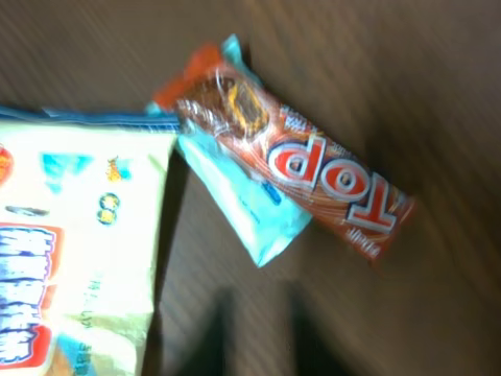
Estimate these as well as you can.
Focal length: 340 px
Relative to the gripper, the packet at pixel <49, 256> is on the left.
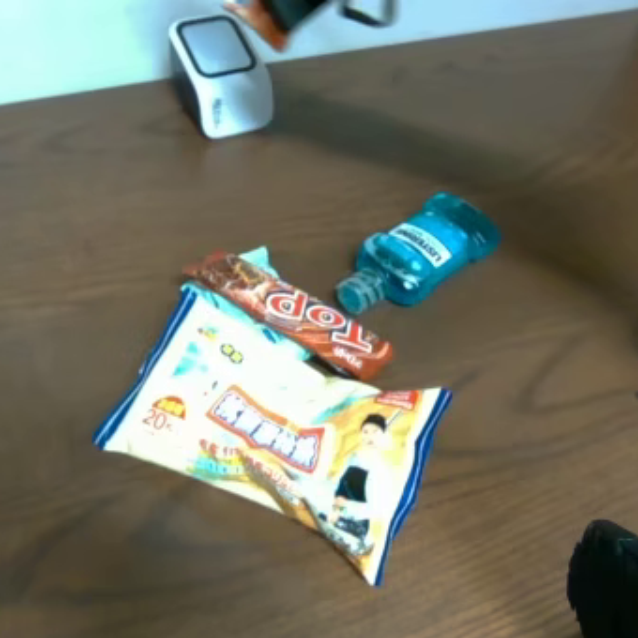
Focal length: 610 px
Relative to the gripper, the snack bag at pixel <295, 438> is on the right.
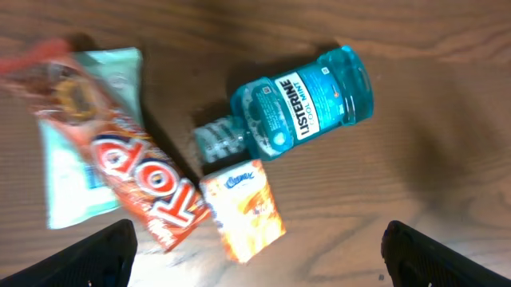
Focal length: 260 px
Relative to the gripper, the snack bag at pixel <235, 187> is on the left.
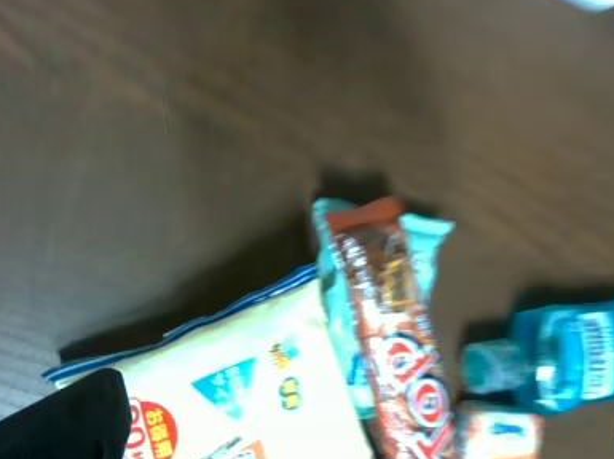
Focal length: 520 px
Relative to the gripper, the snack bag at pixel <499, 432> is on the right.
